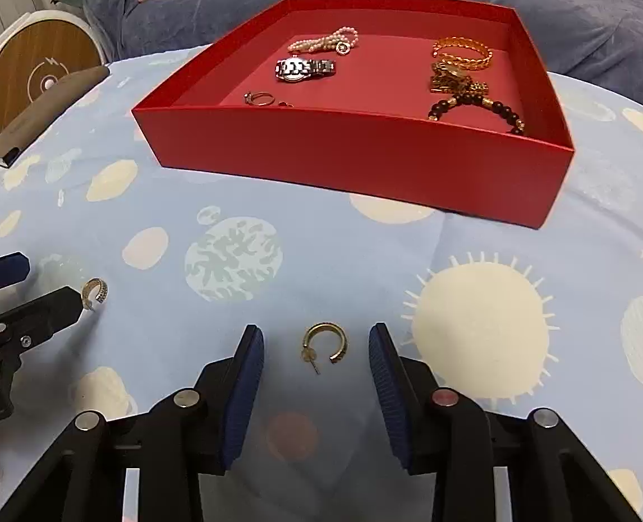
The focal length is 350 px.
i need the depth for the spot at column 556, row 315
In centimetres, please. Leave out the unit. 12.4
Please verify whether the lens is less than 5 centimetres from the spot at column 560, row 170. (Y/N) N.
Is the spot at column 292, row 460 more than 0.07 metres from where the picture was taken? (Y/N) Y.
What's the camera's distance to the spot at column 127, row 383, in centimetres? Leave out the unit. 13.1
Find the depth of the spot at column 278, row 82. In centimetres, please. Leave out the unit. 26.2
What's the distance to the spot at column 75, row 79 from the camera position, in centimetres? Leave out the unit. 37.7
